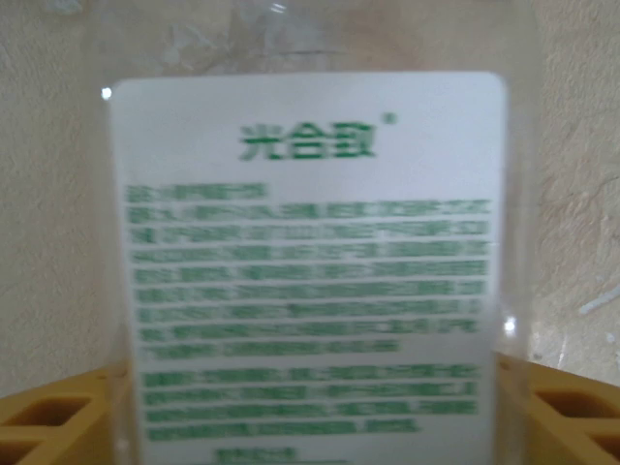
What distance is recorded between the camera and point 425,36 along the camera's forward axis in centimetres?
8.8

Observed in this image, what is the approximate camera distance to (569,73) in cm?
9.0

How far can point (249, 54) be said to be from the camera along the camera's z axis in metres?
0.087

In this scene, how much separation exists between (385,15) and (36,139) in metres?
0.086

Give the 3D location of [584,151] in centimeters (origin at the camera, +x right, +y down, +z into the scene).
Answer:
(6.9, -2.0, 9.3)

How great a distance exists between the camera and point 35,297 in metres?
0.091

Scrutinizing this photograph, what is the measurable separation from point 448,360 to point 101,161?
3.31 inches

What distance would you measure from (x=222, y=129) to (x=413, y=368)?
0.137ft

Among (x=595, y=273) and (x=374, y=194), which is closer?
(x=374, y=194)

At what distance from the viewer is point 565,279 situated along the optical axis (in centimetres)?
9.6

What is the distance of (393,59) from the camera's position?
8.8cm

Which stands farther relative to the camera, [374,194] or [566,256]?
[566,256]

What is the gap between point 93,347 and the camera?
93mm

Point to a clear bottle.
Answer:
(310, 242)

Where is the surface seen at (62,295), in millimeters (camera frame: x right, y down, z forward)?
(-59, 16, 91)

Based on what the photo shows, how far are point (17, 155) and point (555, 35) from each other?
0.130 meters

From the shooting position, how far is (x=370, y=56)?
0.289ft
